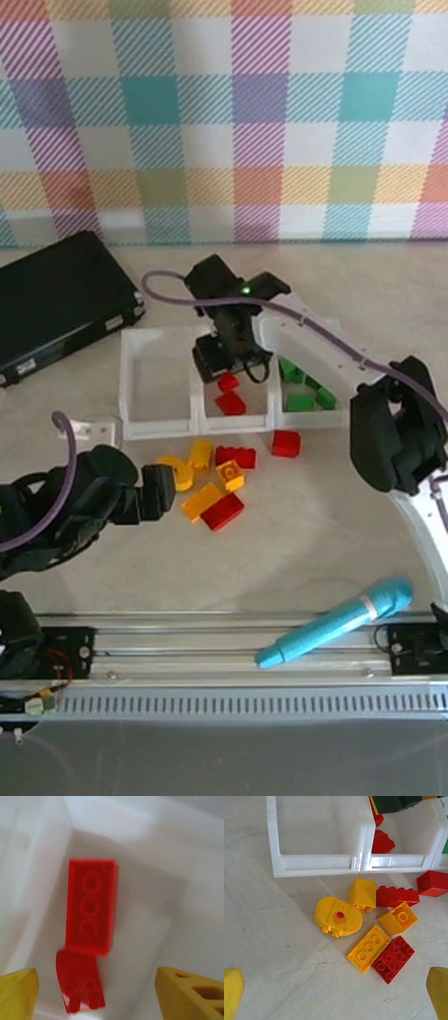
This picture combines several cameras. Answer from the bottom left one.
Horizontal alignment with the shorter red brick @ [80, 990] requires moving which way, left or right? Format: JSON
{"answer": "left"}
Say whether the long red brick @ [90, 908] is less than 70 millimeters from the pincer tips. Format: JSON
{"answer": true}
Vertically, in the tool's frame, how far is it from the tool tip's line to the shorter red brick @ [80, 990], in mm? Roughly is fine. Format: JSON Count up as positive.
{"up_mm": -44}
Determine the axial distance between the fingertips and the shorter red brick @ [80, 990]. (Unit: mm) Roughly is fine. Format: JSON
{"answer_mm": 29}
